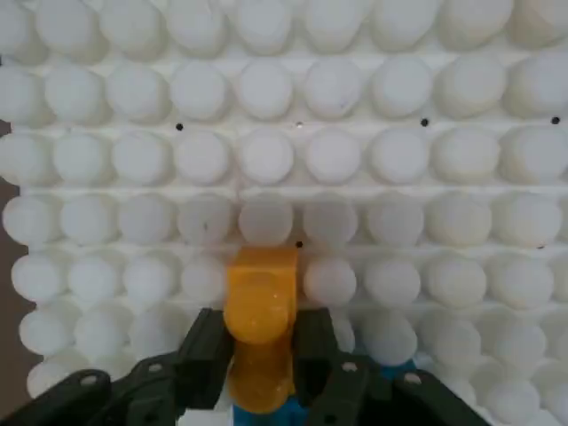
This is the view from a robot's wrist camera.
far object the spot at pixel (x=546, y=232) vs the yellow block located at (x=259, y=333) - the spot at pixel (x=546, y=232)
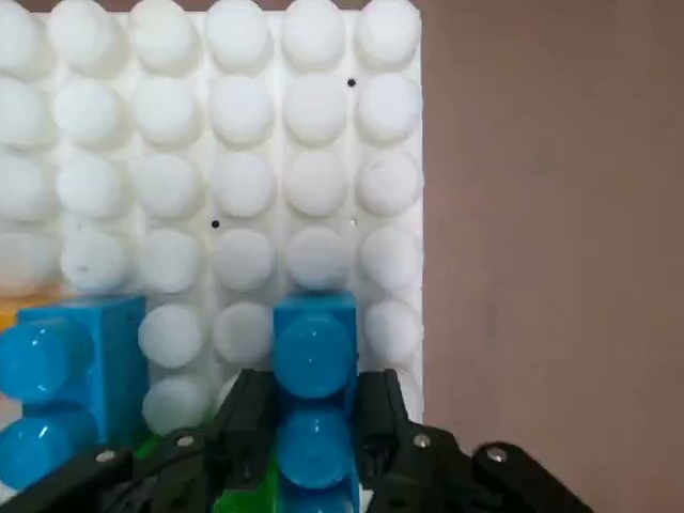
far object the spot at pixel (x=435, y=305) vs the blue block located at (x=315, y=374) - the spot at pixel (x=435, y=305)
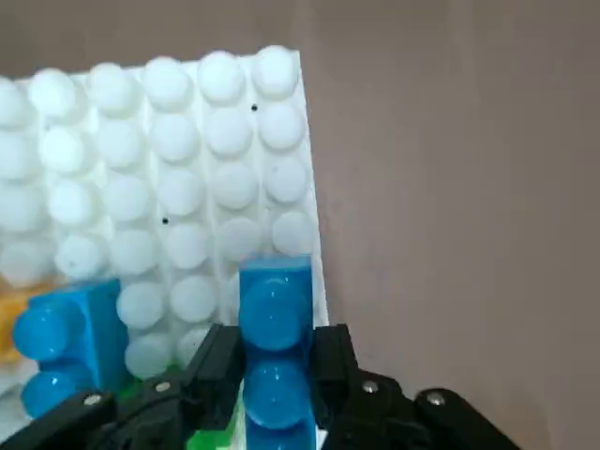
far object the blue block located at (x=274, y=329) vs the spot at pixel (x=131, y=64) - the spot at pixel (x=131, y=64)
